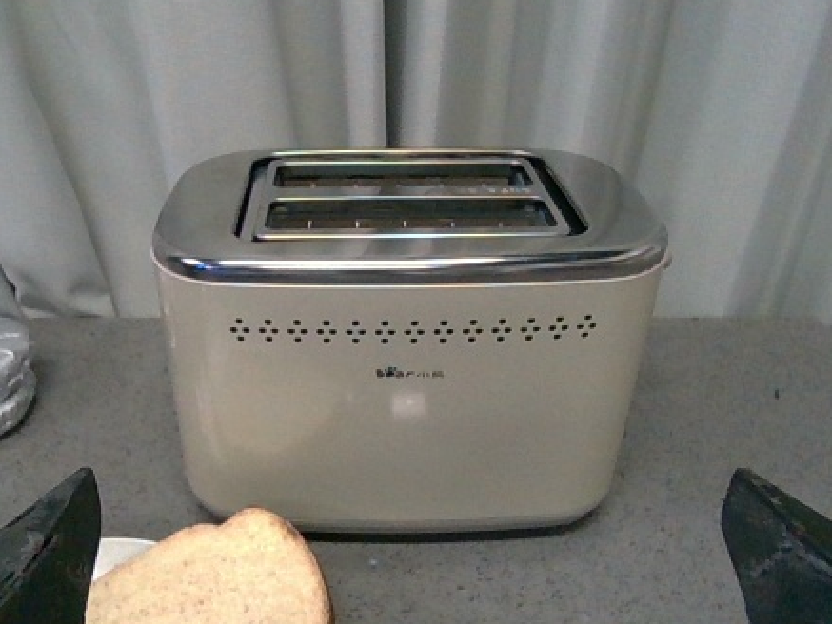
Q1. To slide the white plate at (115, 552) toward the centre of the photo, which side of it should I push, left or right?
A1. left

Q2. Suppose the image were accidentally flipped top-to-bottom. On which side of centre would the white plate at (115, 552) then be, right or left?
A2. left

